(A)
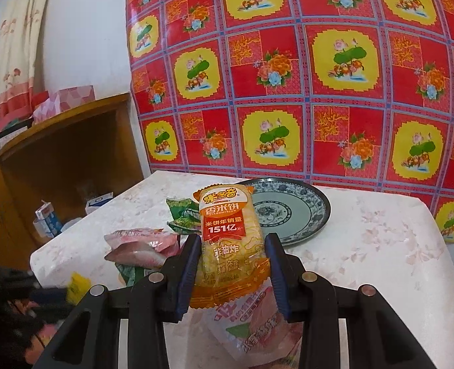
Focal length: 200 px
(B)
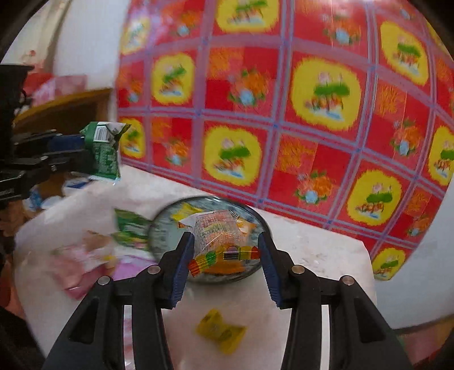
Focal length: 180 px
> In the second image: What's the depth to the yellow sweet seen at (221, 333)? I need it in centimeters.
11.5 cm.
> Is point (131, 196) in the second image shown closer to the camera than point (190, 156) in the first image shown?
Yes.
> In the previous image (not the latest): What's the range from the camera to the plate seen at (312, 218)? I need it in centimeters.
24.9 cm.
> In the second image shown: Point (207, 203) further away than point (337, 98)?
Yes.
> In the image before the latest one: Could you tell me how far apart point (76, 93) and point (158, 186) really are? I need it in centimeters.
48.6 cm.
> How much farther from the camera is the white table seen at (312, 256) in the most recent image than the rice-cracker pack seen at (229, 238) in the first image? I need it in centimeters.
10.9 cm.
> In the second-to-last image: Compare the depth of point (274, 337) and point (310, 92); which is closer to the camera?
Point (274, 337).
